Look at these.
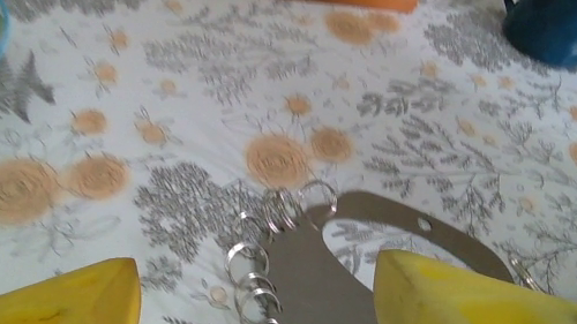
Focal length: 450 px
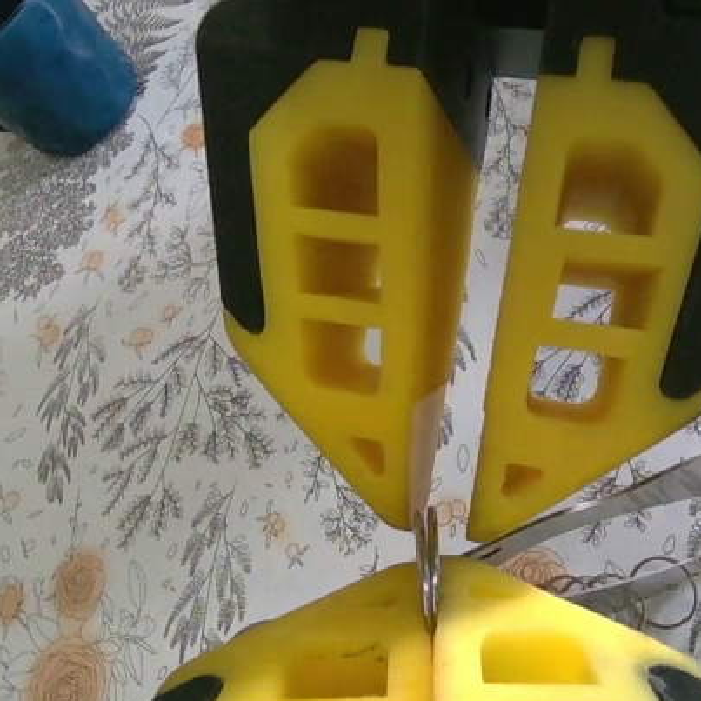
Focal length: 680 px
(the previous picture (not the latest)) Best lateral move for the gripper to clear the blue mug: left.
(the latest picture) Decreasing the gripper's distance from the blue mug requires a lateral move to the left.
